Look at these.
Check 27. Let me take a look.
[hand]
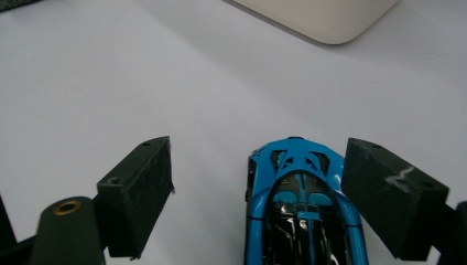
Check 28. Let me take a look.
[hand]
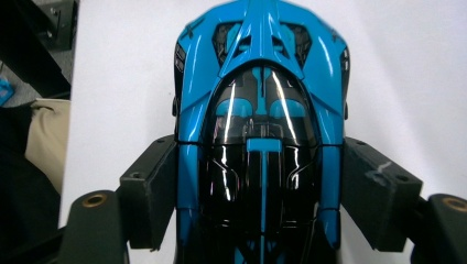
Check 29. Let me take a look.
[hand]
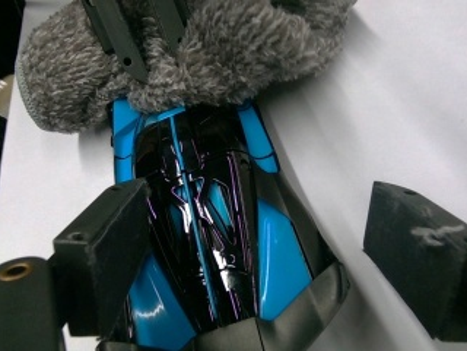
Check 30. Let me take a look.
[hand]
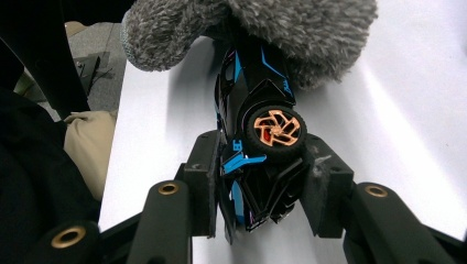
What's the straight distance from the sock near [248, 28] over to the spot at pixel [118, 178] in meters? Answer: Approximately 0.118m.
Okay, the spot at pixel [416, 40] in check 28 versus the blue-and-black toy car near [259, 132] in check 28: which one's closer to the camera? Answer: The blue-and-black toy car near [259, 132] in check 28.
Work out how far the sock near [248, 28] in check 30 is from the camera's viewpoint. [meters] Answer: Approximately 0.106m.
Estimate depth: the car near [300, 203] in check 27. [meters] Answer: Approximately 0.134m.
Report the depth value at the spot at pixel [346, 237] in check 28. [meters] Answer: Approximately 0.116m.
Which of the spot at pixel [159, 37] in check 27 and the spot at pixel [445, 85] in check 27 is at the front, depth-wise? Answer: The spot at pixel [445, 85] in check 27.
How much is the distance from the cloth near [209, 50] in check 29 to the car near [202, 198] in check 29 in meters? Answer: Approximately 0.059m.
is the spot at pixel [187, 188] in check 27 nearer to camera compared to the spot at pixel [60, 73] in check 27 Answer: Yes.
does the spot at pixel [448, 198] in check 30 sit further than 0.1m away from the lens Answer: Yes.
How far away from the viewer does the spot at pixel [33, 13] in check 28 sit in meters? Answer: Approximately 0.968m.
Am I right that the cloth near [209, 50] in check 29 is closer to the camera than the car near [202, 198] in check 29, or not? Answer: No.
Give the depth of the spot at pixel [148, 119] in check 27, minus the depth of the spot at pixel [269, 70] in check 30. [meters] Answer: 0.111m.
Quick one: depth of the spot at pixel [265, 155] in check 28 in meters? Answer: Approximately 0.073m.
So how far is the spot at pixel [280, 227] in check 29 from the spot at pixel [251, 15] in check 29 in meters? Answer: Approximately 0.074m.
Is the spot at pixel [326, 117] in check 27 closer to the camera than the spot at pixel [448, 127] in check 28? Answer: No.
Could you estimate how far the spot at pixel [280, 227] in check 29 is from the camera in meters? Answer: Approximately 0.092m.
